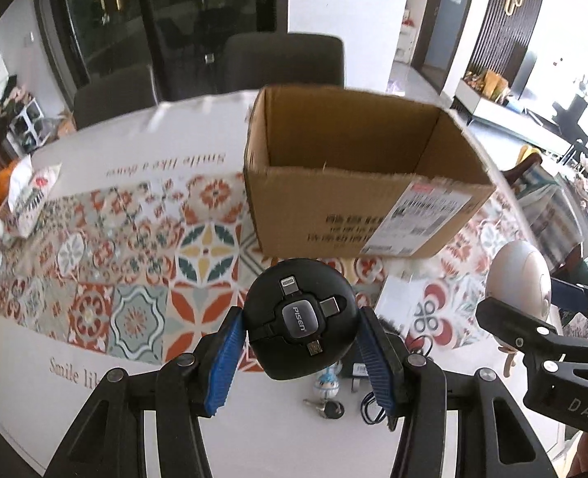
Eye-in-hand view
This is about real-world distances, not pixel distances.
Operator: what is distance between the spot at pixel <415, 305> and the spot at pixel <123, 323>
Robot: Around 14.5 in.
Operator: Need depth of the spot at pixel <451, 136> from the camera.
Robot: About 9.7 in.
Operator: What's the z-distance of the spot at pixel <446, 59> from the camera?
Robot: I'd estimate 92.3 in.
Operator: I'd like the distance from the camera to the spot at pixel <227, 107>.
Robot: It's roughly 19.8 in from the lens.
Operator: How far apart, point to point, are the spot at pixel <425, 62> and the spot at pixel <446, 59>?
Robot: I'd say 12.8 in.
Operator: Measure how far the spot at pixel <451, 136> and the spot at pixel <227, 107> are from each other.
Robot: Estimated: 18.1 in.
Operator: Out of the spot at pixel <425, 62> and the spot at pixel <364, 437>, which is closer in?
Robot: The spot at pixel <364, 437> is in front.
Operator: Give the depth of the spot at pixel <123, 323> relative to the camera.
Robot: About 10.3 in from the camera.
